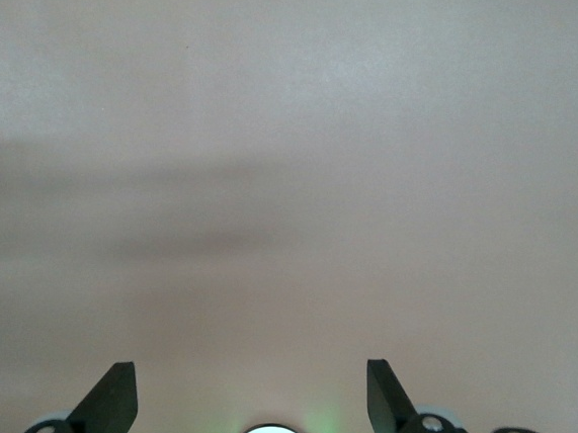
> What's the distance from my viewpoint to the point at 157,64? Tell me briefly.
Roughly 56.5 cm.
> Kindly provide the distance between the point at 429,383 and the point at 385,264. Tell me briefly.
About 25.5 cm apart.
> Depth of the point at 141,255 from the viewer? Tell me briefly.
The camera is 64.3 cm from the point at 141,255.
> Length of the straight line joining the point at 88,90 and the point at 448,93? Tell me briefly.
Close to 53.2 cm.
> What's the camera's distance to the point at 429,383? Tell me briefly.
Close to 71.3 cm.
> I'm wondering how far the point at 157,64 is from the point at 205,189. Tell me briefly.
Around 19.6 cm, point to point.
